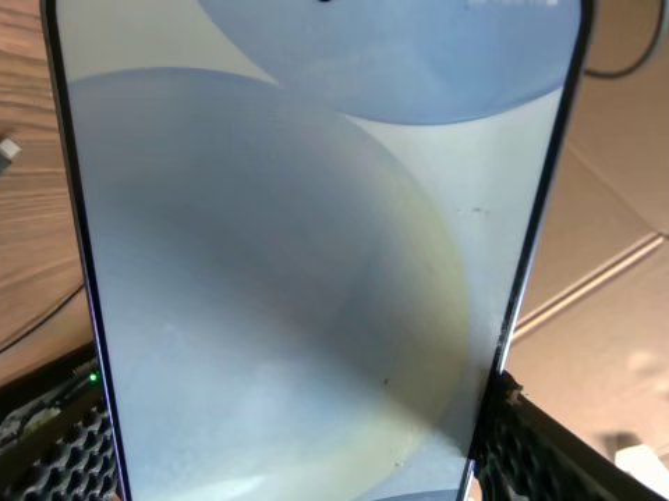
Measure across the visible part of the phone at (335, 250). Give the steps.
Real size: about 7.7 cm
Opposite edges: (81, 250), (531, 250)
Size in pixels = 531 - 81 = 450 px
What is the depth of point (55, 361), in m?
0.480
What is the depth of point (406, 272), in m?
0.079
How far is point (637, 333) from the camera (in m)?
0.767
